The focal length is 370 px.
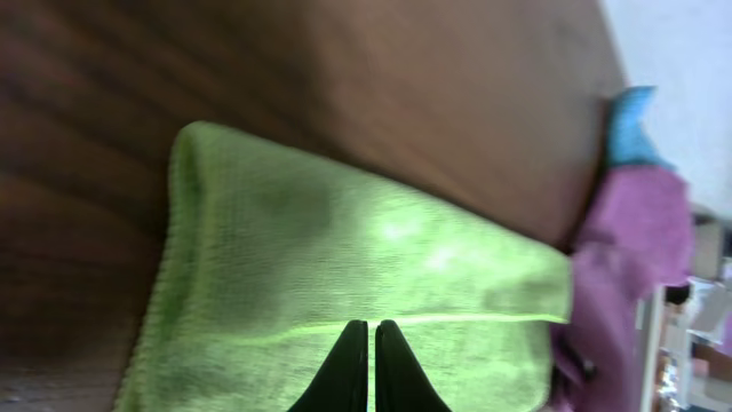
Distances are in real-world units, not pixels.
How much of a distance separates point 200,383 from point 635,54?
0.634 m

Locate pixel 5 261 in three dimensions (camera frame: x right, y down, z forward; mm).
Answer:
(-82, 12, 83)

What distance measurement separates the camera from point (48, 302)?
0.089 metres

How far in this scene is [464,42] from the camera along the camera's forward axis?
8.36 inches

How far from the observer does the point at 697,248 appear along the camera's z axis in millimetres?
1061

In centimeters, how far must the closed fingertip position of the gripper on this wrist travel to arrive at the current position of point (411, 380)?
3.3

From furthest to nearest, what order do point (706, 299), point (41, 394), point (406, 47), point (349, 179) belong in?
point (706, 299) > point (406, 47) > point (349, 179) > point (41, 394)

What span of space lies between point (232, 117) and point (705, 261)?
1378 mm

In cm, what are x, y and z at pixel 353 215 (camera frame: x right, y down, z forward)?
(-0.6, 0.4, 14.4)

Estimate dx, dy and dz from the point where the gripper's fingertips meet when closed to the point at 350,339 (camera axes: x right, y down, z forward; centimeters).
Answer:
(-0.3, -0.5, -1.5)

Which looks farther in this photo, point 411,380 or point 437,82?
point 437,82

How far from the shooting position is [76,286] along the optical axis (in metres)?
0.093

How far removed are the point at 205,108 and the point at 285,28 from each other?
0.042m

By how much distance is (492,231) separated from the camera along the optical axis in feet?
0.735

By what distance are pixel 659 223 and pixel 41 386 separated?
527mm

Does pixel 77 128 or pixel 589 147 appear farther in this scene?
pixel 589 147

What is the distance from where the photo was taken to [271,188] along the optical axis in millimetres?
123

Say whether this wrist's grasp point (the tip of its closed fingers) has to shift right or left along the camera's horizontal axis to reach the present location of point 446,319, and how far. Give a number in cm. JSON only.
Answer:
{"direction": "right", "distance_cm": 4.3}

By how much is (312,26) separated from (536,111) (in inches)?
8.81

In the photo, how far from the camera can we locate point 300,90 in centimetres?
13.6

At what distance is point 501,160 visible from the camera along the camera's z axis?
0.849ft

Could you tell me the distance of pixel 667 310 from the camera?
1.054m

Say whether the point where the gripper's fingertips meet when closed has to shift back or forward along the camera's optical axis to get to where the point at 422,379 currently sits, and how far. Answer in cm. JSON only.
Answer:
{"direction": "back", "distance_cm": 3.1}

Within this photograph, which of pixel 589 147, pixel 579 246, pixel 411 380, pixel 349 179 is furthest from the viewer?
pixel 589 147

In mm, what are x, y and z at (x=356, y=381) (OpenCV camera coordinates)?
(-2, 31, 66)

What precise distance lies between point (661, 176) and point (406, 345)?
479mm

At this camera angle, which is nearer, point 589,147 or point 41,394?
point 41,394
